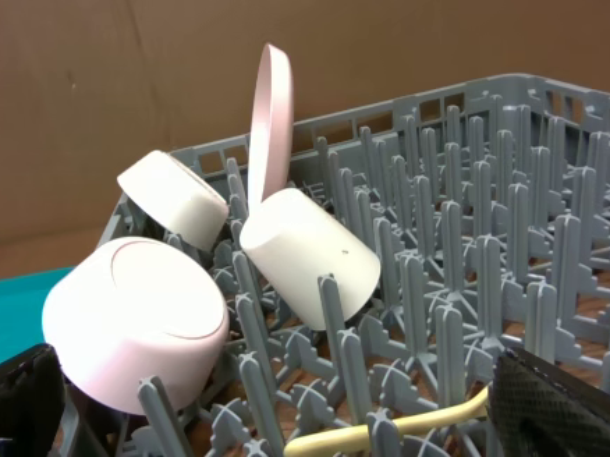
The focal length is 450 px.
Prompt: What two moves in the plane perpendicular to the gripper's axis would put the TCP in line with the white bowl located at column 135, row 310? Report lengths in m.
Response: Left by 0.079 metres, down by 0.087 metres.

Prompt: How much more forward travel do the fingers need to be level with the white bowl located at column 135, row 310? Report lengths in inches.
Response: 5.2 inches.

